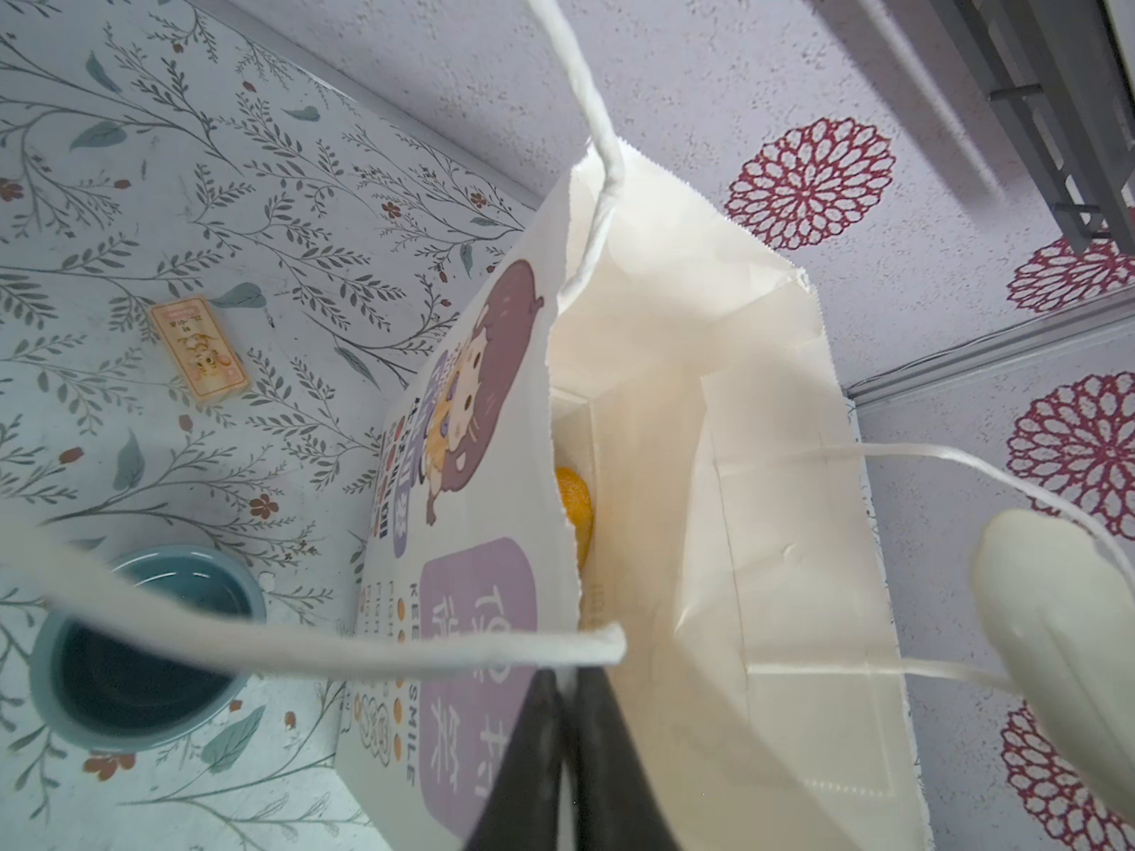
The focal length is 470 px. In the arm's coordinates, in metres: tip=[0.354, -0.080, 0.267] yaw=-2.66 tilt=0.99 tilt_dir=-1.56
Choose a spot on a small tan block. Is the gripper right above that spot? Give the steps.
Small tan block: pixel (199, 349)
Spot straight below the gripper: (509, 684)
Offset right in the image ~ -0.100 m
Offset up in the image ~ 0.157 m
Image right, in the arm's axes = (cos(yaw), sin(yaw)) = (cos(-2.66), sin(-2.66)) = (-0.886, -0.463)
Image up, in the arm's axes = (-sin(yaw), cos(yaw)) = (0.463, -0.886)
Move = offset right * image right + offset up * image up = -0.100 * (-0.886, -0.463) + 0.157 * (0.463, -0.886) = (0.161, -0.093) m
Target = tip + move = (0.354, -0.080) + (0.161, -0.093) = (0.515, -0.173) m
Length of the move = sqrt(0.161**2 + (-0.093)**2) = 0.186 m
Lined up (within 0.02 m)? 0.186 >= 0.02, so no
